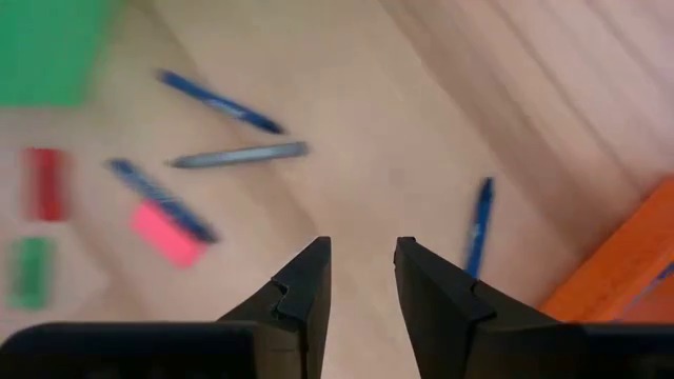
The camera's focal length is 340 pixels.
Query: In your own frame, how far and which ways do you need to move to touch the orange bin located at column 621, row 262 (centimeters)? Reply in plain English.
Result: In the tool frame, the orange bin located at column 621, row 262 is offset from the fingertips by 12.6 cm right, 3.2 cm down and 4.3 cm forward.
Query: In the hand cam, gripper up or down to aim squarely at the green eraser located at column 31, row 271? Reply in plain English.
Result: Aiming the end effector at the green eraser located at column 31, row 271 requires, in the camera image, a move down.
Query: Distance between end-effector fingertips and the pink eraser located at column 166, row 234 (centimeters)? Reply in plain English.
Result: The distance from the fingertips to the pink eraser located at column 166, row 234 is 16.4 cm.
Query: Relative to the gripper, how far over to the left or right is the red eraser located at column 44, row 184 (centimeters)? Reply in plain English.
Result: Compared with the fingertips, the red eraser located at column 44, row 184 sits off to the side by 20.7 cm left.
Query: How far away along the pointing direction is the green eraser located at column 31, row 271 from the gripper fingertips (centimeters)? Reply in plain English.
Result: The green eraser located at column 31, row 271 lies ahead of the gripper tips, along the gripper axis, by 10.3 cm.
Query: In the approach direction, what's the distance between the fingertips and the red eraser located at column 44, row 184 (centimeters)? Reply in plain English.
Result: In the gripper's forward direction, the gap from the tips to the red eraser located at column 44, row 184 measures 12.0 cm.
Query: The green eraser located at column 31, row 271, relative to the gripper: left side or right side? Reply in plain English.
Result: For alignment with the green eraser located at column 31, row 271, the direction of travel is left.
